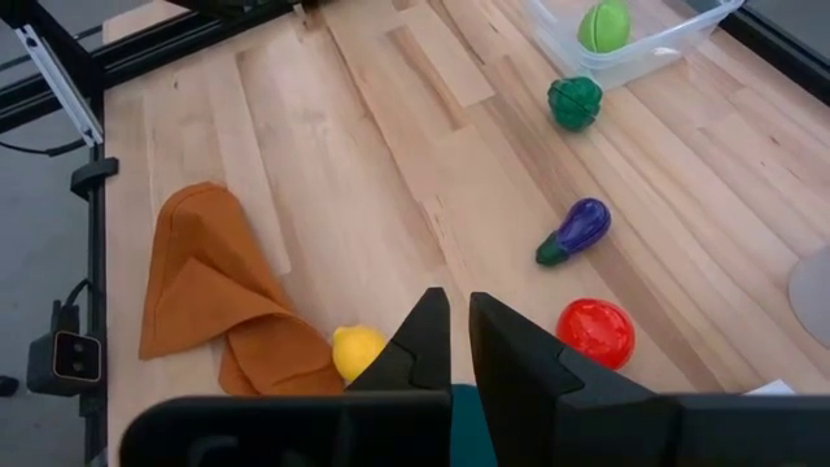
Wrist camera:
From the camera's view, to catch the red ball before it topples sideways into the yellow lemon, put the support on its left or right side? left
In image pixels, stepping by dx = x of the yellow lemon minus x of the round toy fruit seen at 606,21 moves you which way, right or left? left
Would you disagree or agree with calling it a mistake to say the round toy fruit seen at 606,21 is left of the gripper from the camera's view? agree
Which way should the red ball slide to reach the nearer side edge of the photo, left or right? right
